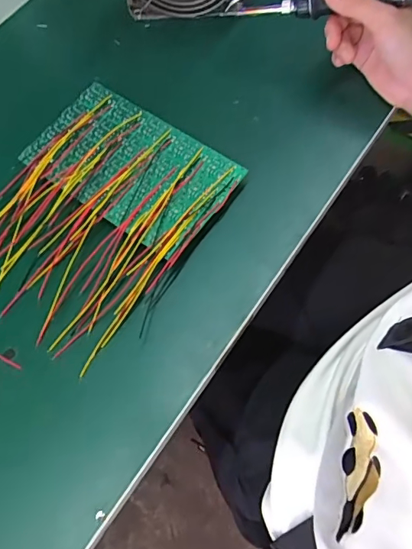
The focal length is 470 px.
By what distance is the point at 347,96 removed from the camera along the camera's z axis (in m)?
0.432

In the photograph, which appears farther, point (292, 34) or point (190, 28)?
point (190, 28)

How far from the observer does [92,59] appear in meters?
0.491

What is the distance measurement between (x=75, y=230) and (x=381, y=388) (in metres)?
0.256

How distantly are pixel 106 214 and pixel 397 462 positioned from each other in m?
0.269

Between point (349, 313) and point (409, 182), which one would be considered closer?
point (349, 313)

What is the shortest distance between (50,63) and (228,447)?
0.445 m

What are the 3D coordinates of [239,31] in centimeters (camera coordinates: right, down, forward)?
(3.1, -22.8, 43.1)

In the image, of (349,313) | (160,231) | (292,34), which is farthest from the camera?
(349,313)

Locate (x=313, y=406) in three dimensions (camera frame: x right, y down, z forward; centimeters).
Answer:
(9.6, 11.8, 42.9)

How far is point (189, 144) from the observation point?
402mm

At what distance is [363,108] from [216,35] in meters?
0.157

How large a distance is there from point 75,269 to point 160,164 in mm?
113

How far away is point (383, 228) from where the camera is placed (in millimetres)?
1058

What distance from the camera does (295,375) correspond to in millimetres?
459

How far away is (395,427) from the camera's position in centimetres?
24.2

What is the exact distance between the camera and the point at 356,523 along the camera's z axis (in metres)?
0.258

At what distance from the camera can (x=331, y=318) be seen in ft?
1.502

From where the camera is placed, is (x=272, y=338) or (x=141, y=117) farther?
(x=272, y=338)

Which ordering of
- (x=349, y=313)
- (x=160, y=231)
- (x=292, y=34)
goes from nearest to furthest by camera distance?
(x=160, y=231)
(x=292, y=34)
(x=349, y=313)

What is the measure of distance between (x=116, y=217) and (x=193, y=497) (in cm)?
82.3

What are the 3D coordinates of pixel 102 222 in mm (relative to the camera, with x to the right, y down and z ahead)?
(-84, -43, 383)

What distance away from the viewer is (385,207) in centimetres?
106.3
